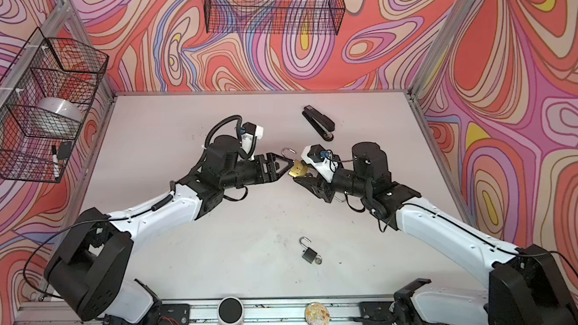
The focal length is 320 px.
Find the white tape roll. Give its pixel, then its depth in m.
(61, 116), 0.708 m
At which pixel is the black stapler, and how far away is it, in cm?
(325, 126), 108.4 cm
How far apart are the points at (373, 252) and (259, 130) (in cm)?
47.6
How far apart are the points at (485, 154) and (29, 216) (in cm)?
124.3
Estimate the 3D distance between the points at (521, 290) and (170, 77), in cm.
111.3
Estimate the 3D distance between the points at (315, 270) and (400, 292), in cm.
21.2
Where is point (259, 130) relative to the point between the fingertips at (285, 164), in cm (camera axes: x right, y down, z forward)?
-6.7, -8.7, -2.6
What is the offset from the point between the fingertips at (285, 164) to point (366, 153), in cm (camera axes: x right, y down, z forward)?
14.9, -4.1, -14.9
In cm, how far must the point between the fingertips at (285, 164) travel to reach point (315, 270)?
28.7
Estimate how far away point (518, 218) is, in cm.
79.4
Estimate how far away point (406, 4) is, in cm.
102.8
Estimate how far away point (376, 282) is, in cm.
82.5
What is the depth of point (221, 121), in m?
0.633
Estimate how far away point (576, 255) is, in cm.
65.4
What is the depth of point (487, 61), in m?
0.901
